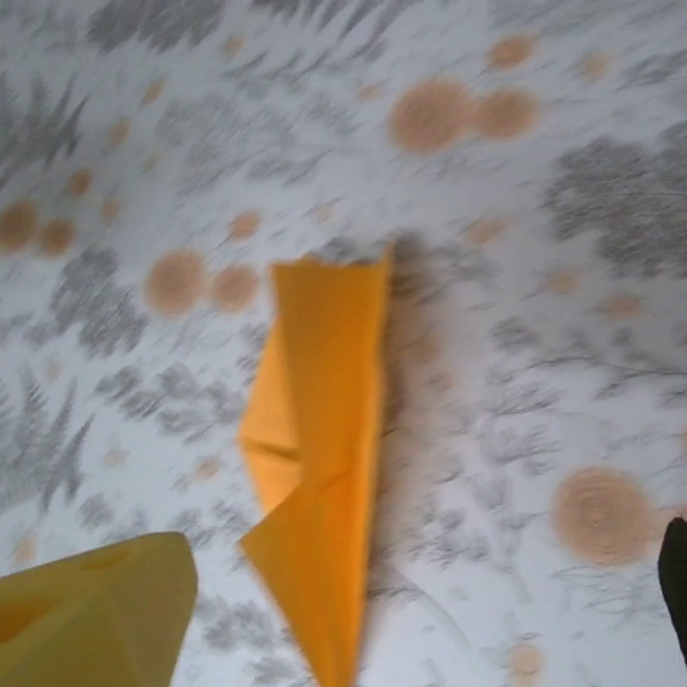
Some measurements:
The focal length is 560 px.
The paper at column 312, row 415, relative to the gripper: left side or right side?
a. right b. left
=> b. left
what is distance of the paper at column 312, row 415 to the camera
a. 24.5 centimeters b. 51.9 centimeters
=> a. 24.5 centimeters
